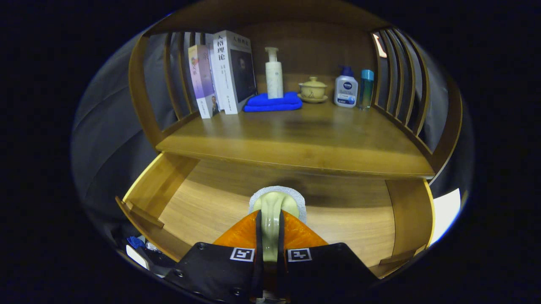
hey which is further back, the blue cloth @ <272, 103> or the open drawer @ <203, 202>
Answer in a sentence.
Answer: The blue cloth lies farther out.
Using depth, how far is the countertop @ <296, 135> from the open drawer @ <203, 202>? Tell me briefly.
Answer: Approximately 23.8 centimetres.
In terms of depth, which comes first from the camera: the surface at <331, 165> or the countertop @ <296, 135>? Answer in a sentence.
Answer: I'd say the surface at <331, 165>.
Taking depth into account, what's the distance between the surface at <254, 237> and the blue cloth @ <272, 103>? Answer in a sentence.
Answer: My estimate is 30.3 centimetres.
